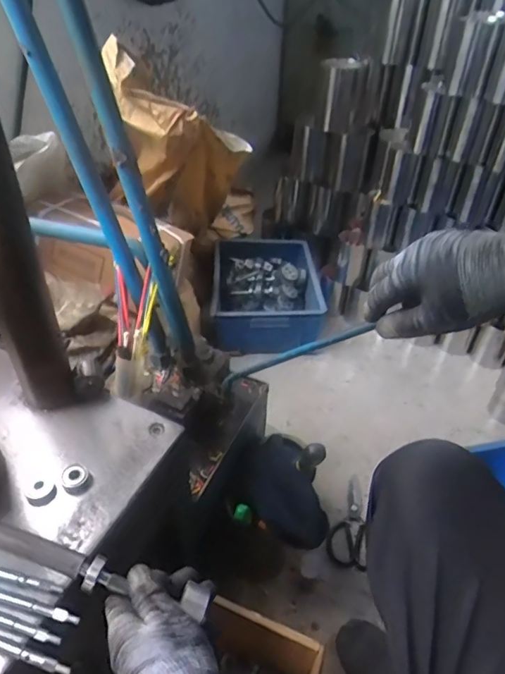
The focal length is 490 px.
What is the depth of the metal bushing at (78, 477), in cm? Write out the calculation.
Endpoints: (61, 479), (92, 479)
Real size ~ 3.5 cm
Size in the image = 92 - 61 = 31 px
Distance = focal length * real size / size in the image = 490 * 3.5 / 31 = 55.3 cm
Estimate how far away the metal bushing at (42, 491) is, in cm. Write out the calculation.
Endpoints: (24, 493), (56, 493)
Real size ~ 3.5 cm
Size in the image = 56 - 24 = 32 px
Distance = focal length * real size / size in the image = 490 * 3.5 / 32 = 53.6 cm
